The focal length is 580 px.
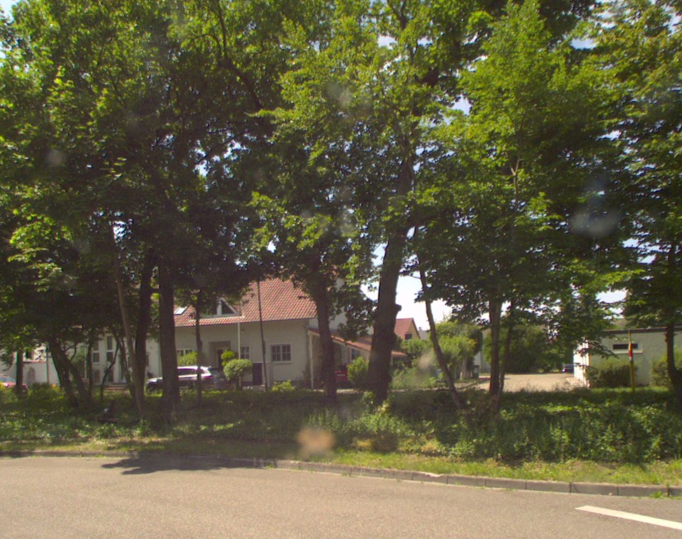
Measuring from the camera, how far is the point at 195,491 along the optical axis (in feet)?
23.5

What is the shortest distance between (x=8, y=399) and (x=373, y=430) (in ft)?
71.4

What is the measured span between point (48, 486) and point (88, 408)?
37.2 ft

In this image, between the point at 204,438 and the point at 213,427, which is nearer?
the point at 204,438

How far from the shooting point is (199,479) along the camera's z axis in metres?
7.99

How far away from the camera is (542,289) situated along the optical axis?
10.0m

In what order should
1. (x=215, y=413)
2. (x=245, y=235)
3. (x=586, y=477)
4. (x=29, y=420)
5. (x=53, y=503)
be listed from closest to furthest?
1. (x=53, y=503)
2. (x=586, y=477)
3. (x=215, y=413)
4. (x=245, y=235)
5. (x=29, y=420)

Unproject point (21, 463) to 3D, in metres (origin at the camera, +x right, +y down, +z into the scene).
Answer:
(-6.06, 3.58, 10.21)

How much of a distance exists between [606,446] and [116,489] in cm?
679

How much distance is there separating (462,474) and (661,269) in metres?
6.66

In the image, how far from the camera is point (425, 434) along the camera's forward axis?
9659mm

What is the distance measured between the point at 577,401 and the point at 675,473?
7.91 meters

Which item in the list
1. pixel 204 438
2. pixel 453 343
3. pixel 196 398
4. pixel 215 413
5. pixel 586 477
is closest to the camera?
pixel 586 477

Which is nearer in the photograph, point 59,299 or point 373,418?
point 373,418

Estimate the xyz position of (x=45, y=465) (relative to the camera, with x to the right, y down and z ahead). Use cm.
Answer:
(-529, 343, 967)

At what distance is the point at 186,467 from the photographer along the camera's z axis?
926cm

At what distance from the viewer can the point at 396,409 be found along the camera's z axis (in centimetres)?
1445

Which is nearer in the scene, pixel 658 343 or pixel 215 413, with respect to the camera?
pixel 215 413

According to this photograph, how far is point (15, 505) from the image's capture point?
6.59 metres

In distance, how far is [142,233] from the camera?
12.6 metres

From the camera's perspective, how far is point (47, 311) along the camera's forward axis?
1749cm

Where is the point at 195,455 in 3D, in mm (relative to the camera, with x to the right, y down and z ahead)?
(-2720, 3368, 10234)

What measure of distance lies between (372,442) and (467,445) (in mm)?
1669
